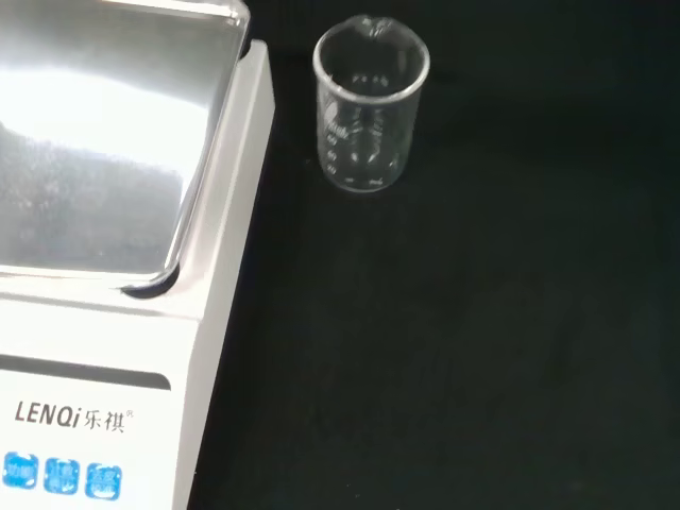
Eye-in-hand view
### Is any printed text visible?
Yes, there is.

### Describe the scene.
A white LENQi scale with a shiny metal pan and blue buttons is on the left, partly out of frame. A clear glass beaker with a spout and printed markings stands to its right. Both are on a dark surface that is otherwise bare.

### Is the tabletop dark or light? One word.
Dark

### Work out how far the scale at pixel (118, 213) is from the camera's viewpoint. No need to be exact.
Roughly 10 in.

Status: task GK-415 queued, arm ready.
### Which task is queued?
GK-415

